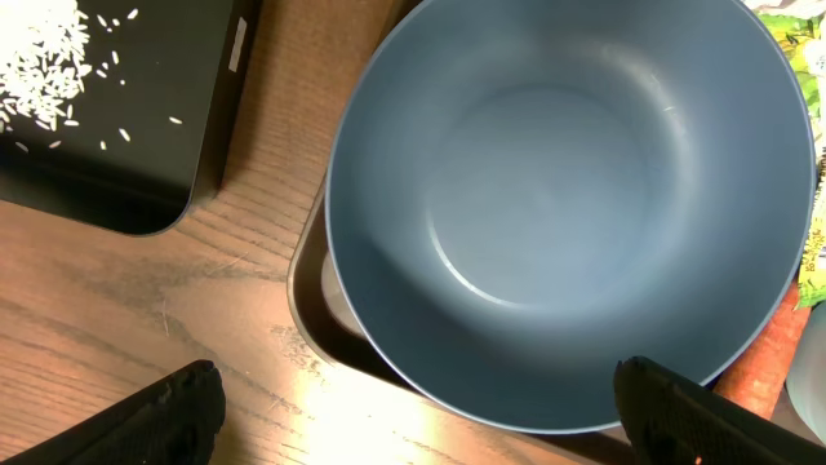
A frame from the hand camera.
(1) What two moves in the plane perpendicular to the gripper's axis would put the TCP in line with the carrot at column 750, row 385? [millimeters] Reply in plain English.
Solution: To center the carrot at column 750, row 385 on the tool axis, the gripper moves 175 mm to the right and 94 mm down.
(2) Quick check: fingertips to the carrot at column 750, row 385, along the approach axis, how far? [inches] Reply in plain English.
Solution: Projected onto the approach axis, the distance from the fingertips to the carrot at column 750, row 385 comes to 3.5 in.
